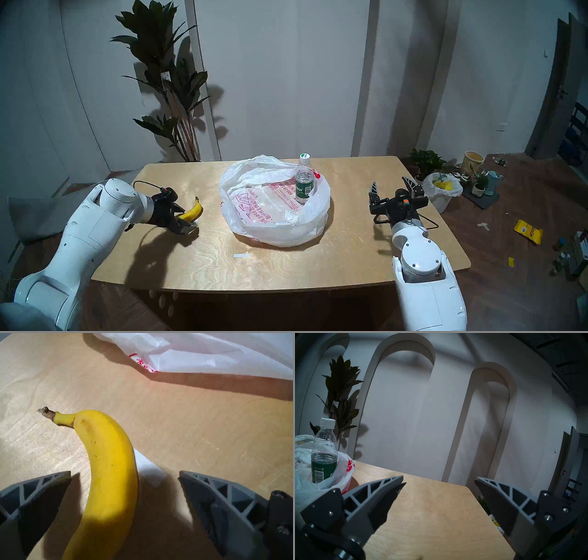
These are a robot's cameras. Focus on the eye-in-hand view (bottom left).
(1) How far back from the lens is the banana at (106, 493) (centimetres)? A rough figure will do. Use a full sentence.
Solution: The banana at (106, 493) lies at roughly 10 cm from the camera.
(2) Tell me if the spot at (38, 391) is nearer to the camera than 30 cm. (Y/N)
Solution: Y
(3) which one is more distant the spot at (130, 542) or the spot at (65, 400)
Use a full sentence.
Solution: When the spot at (130, 542) and the spot at (65, 400) are compared by camera distance, the farther is the spot at (65, 400).
